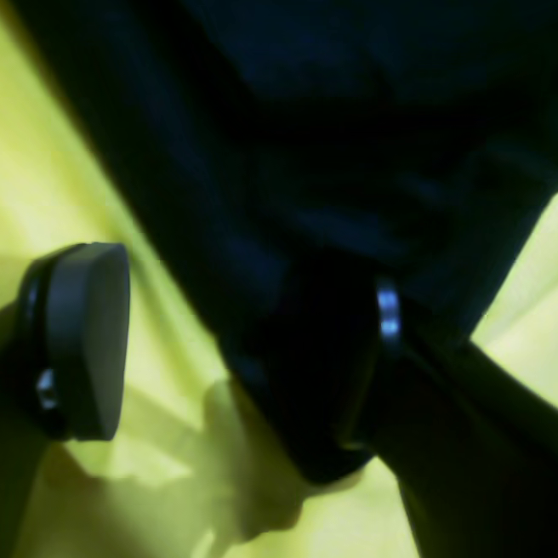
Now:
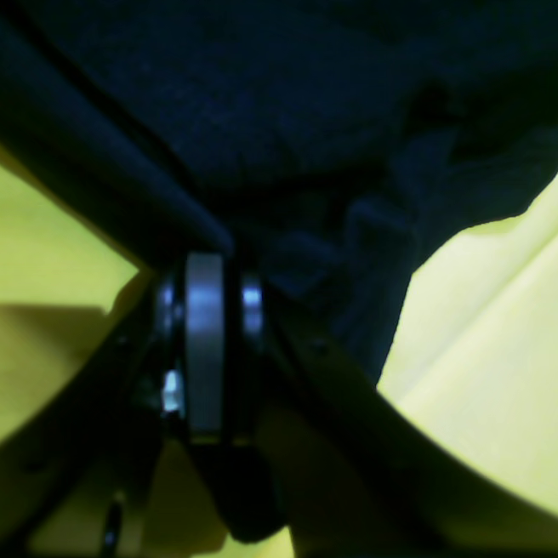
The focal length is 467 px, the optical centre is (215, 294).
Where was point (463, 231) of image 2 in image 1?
out of view
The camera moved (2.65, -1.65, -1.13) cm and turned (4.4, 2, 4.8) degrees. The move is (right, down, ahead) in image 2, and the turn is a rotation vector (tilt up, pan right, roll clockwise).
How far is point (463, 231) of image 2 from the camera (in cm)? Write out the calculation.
In image 1: out of view, so can't triangulate
Depth: about 19.5 cm
